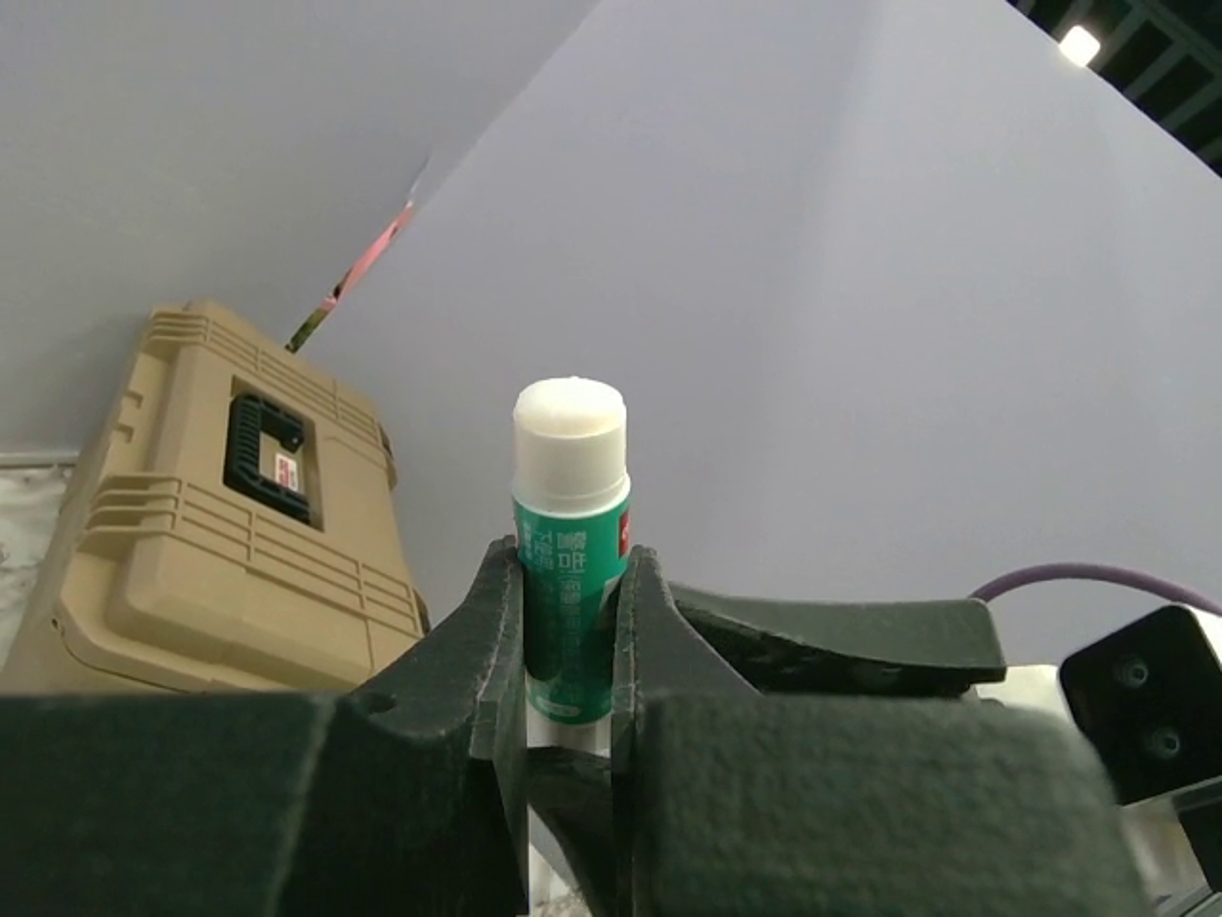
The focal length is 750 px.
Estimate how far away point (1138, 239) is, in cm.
67.5
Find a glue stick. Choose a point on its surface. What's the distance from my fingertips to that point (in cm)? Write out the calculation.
Where the fingertips would meet: at (583, 562), depth ~ 14.9 cm
Glue stick: at (569, 438), depth ~ 11.2 cm
Forward = object depth - fingertip depth = 11.2 - 14.9 = -3.7 cm
Right of the fingertips ~ 0.0 cm
Down from the fingertips ~ -2.3 cm
Total distance = sqrt(forward**2 + right**2 + down**2) = sqrt((-3.7)**2 + 0.0**2 + (-2.3)**2) = 4.4 cm
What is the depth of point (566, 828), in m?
0.149
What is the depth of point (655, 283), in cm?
79.5
